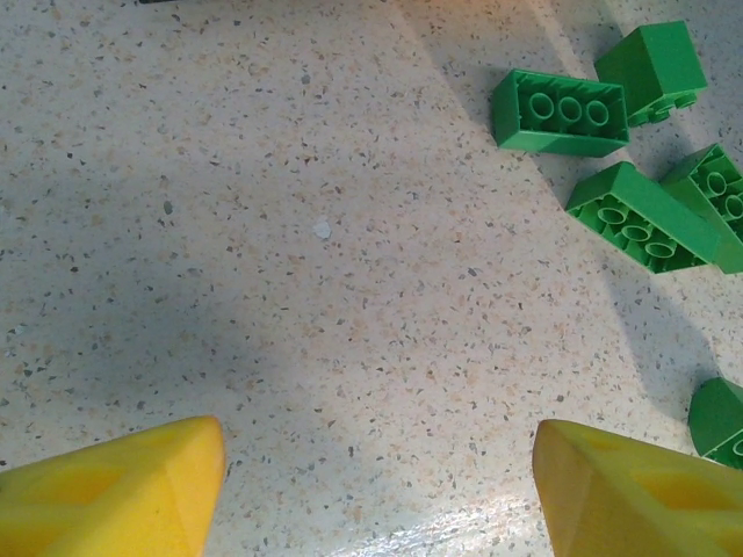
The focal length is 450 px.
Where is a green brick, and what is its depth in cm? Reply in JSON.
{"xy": [542, 113], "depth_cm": 21.7}
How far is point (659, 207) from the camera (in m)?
0.210
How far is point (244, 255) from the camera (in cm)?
18.8
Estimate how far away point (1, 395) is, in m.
0.158
